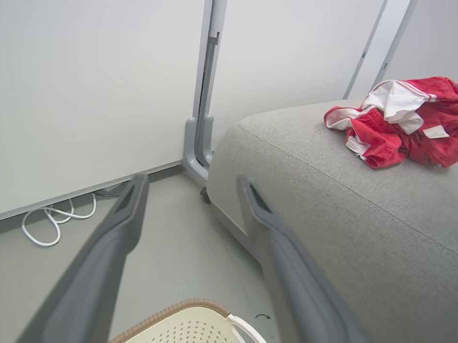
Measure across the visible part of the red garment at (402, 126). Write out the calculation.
True size ≈ 13.5 cm
Opposite edges: (402, 81), (403, 160)
Size in the image = √((403 - 402)² + (160 - 81)²) = 79 px
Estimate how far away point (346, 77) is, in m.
1.31
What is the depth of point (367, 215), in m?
0.34
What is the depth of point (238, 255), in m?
0.64
